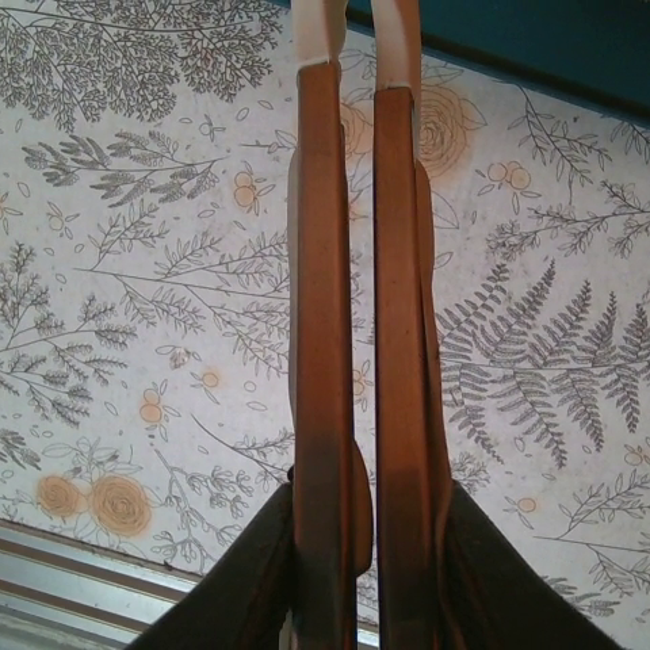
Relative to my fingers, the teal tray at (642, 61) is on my right.
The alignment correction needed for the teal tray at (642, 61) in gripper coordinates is 11.4 cm to the right and 7.3 cm up.
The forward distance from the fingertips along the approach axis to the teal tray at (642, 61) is 16.8 cm.
